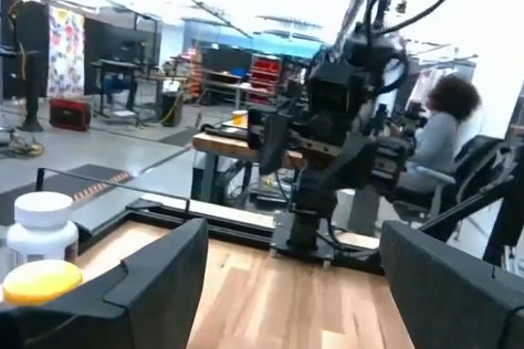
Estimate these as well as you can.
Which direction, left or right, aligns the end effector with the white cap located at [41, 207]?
left
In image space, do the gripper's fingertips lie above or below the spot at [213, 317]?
above
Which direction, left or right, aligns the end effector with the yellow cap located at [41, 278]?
left
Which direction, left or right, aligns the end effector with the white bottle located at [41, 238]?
left
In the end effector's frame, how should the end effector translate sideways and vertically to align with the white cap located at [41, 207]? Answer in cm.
23.8 cm to the left, 9.6 cm down
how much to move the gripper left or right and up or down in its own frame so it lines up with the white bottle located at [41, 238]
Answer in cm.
23.6 cm to the left, 12.3 cm down
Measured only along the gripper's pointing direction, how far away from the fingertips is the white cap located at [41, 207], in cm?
22.6 cm
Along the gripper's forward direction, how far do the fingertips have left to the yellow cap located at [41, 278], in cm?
10.7 cm
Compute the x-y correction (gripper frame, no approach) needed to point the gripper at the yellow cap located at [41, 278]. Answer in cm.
16.6 cm to the left, 9.5 cm down
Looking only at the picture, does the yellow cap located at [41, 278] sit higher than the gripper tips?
no
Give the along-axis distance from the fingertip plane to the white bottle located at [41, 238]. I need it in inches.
8.3 in
